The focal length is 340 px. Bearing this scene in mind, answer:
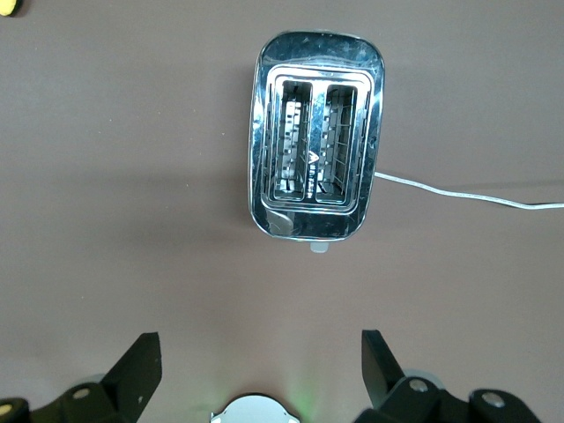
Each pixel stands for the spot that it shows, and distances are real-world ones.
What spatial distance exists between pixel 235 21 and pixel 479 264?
1.997 ft

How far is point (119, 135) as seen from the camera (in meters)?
0.577

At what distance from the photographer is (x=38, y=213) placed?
1.997 feet

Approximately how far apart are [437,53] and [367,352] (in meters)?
0.560

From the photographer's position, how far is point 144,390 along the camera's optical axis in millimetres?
132

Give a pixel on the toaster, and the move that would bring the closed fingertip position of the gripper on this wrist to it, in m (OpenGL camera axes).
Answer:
(316, 137), offset (0.050, 0.149, -0.243)

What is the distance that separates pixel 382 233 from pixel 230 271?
11.44 inches

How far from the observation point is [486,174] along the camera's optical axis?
23.52 inches

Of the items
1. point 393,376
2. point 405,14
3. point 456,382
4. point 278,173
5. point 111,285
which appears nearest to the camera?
point 393,376

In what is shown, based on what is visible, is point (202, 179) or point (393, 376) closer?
point (393, 376)

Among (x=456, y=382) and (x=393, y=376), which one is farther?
(x=456, y=382)

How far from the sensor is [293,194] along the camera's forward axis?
437 millimetres

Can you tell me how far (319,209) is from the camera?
42.4 centimetres

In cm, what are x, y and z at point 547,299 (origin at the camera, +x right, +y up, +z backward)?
(51.2, -16.8, -65.7)

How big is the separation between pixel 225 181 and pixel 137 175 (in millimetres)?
154

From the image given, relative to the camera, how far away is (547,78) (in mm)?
558

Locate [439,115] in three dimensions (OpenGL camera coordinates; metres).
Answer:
(0.262, 0.166, -0.573)

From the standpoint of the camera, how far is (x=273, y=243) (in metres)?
0.627
